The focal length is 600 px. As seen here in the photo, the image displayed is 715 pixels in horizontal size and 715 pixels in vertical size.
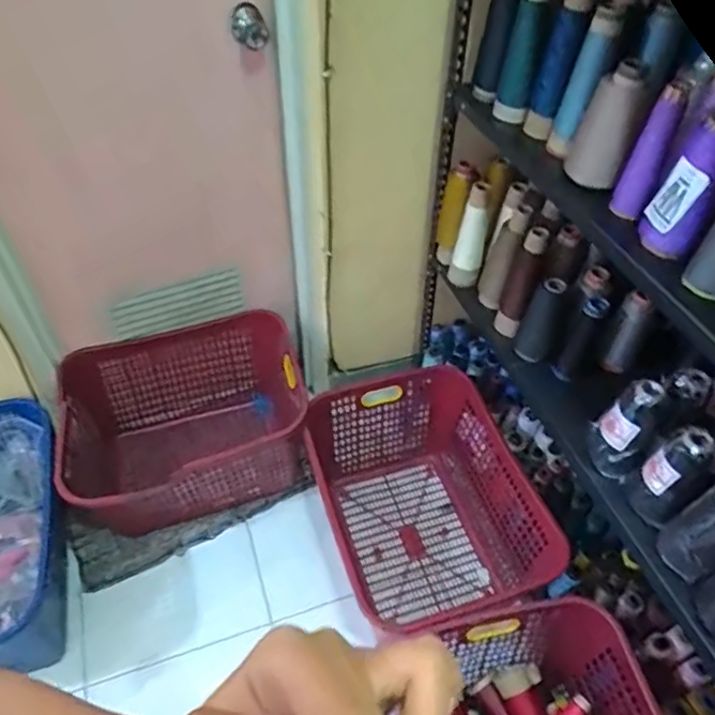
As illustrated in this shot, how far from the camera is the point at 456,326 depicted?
5.261ft

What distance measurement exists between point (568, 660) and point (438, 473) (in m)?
0.53

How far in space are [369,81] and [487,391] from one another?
30.14 inches

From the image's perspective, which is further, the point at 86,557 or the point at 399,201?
the point at 399,201

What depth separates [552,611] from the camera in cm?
113.4

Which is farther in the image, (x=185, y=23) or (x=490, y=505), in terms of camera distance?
(x=490, y=505)

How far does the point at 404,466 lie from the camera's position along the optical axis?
1.56 meters

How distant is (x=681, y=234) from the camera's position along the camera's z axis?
75.6 centimetres

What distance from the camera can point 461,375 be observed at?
1438 mm

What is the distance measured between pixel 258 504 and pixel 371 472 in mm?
293

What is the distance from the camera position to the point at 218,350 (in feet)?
5.02

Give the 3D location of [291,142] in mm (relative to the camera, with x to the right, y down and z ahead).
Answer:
(-134, -438, 1233)

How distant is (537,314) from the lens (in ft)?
3.72

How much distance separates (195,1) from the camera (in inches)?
22.25

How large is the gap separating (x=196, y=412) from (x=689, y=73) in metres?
1.30

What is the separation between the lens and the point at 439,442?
60.44 inches

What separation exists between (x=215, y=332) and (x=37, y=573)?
0.64 metres

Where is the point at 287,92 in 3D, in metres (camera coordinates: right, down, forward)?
(-0.132, -0.497, 1.136)

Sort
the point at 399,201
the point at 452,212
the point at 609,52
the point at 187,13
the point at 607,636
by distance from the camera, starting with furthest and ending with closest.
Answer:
the point at 399,201 > the point at 452,212 > the point at 607,636 > the point at 609,52 > the point at 187,13

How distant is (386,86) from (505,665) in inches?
46.04

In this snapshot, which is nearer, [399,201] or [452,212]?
[452,212]

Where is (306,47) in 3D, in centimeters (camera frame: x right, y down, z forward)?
(-8.9, -54.5, 106.3)

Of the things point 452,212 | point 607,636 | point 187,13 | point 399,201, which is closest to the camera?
point 187,13
